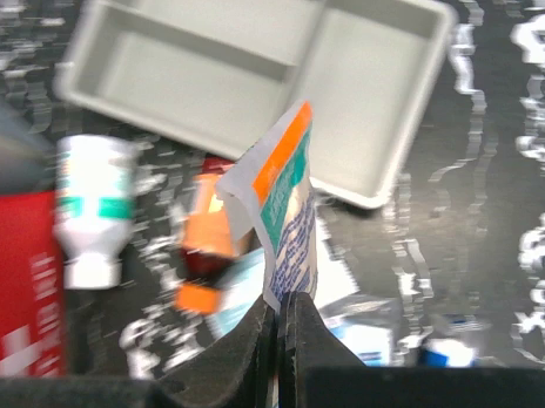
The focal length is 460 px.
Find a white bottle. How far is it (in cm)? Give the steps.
Pixel: (98, 164)
Opposite edges: (90, 288), (98, 136)
Size in the image = √((98 − 90)² + (288 − 136)²) = 152 px
Actual size ≈ 10.0 cm
Depth = focal length × actual size / size in the image = 460 × 10.0 / 152 = 30.3 cm
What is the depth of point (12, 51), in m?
0.352
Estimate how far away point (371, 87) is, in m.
0.332
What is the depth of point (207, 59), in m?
0.341
